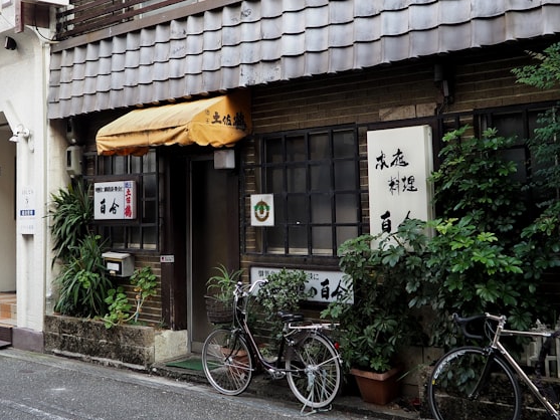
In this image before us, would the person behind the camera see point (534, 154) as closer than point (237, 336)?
Yes

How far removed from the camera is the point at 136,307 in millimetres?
11020

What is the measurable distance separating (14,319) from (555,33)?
10245 millimetres

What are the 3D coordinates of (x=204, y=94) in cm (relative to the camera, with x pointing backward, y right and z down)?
(-964, -95, -144)

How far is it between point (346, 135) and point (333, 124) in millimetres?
201

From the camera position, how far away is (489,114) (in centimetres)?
763

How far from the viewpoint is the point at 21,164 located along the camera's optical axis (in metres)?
12.5

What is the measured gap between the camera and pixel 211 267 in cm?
1088

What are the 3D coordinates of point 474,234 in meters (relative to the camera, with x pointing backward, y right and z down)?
(-7.21, 1.77, 0.22)

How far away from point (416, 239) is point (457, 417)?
62.6 inches

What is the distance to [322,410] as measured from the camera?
7999 millimetres

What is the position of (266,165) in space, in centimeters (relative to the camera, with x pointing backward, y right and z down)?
(-953, -16, -55)

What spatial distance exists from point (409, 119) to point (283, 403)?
3275mm

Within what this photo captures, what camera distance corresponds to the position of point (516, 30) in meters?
6.89

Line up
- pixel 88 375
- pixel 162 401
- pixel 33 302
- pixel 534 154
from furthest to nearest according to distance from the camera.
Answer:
pixel 33 302
pixel 88 375
pixel 162 401
pixel 534 154

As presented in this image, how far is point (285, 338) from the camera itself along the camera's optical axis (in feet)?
27.0

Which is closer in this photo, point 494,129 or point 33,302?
point 494,129

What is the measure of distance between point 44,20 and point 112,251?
3829 millimetres

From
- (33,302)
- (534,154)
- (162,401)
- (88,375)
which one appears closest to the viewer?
(534,154)

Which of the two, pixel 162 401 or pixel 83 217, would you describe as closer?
pixel 162 401

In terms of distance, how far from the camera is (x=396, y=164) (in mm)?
7888

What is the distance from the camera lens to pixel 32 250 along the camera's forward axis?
12.2 metres

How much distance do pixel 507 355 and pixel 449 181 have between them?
1.70 m
